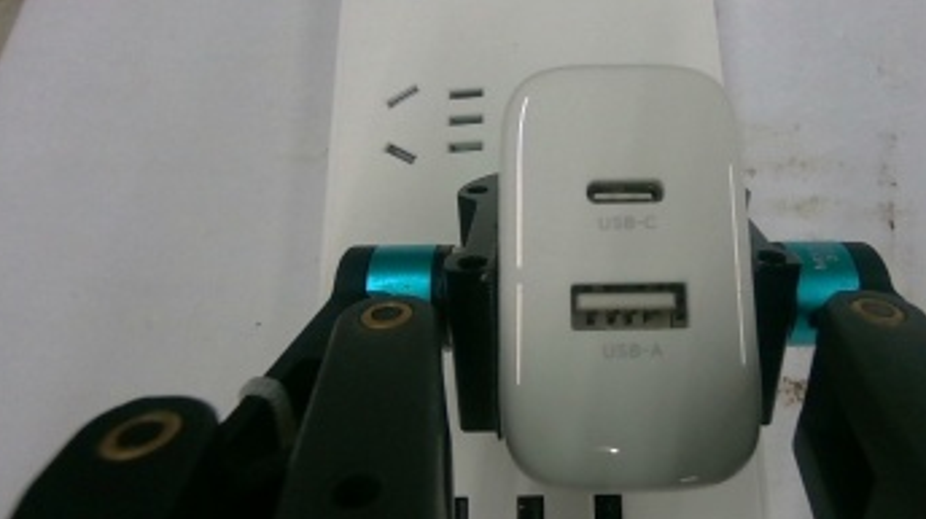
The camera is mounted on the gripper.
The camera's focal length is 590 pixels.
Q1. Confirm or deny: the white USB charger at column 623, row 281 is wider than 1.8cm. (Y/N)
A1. Y

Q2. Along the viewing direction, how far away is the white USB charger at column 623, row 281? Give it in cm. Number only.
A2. 7.9

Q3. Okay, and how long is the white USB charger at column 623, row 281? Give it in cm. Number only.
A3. 5.9

